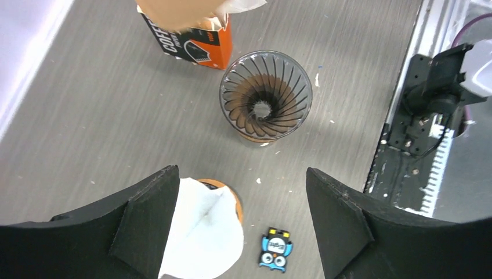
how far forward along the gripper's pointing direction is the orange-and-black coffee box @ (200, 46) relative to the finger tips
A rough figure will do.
33 centimeters
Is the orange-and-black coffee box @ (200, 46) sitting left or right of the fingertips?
Left
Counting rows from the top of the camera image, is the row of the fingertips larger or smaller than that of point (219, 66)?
Larger
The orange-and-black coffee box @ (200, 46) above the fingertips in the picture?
Yes
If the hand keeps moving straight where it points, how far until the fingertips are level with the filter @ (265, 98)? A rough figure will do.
20 centimeters
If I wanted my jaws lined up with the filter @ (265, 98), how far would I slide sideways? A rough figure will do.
Right 3 centimeters
